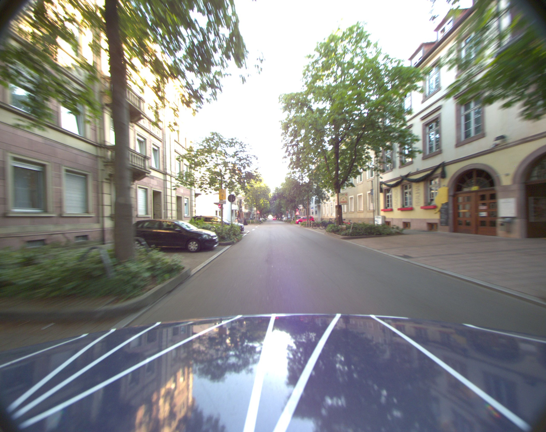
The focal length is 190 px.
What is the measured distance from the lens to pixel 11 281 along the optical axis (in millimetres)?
3296

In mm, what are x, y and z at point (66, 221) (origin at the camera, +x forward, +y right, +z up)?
(8213, -8879, -132)

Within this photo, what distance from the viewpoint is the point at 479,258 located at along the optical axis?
6269 mm

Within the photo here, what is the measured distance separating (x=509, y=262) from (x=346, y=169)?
37.2 ft

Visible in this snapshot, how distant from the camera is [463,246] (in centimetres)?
825

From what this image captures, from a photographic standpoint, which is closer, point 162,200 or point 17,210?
point 17,210

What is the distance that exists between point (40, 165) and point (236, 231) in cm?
912

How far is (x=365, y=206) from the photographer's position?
877 inches

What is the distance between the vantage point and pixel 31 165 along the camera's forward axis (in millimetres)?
7036

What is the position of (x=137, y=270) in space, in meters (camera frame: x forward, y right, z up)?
(4.25, -3.03, -1.16)

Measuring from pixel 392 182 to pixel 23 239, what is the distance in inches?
882

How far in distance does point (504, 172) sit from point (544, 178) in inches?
61.8

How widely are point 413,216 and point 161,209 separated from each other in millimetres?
19964

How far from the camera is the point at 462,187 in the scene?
444 inches

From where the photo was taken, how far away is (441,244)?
8966mm

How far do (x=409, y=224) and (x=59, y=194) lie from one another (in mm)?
21252

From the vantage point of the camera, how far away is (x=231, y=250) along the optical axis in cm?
988

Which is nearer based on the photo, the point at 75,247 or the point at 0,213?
the point at 0,213

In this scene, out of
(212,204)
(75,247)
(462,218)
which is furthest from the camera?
(212,204)

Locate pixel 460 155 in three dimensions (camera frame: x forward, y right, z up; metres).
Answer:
(11.07, 10.77, 3.61)

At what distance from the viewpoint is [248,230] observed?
914 inches

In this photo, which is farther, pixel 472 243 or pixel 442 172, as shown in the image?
pixel 442 172

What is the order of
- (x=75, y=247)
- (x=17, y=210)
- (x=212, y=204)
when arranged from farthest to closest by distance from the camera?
(x=212, y=204) > (x=75, y=247) > (x=17, y=210)
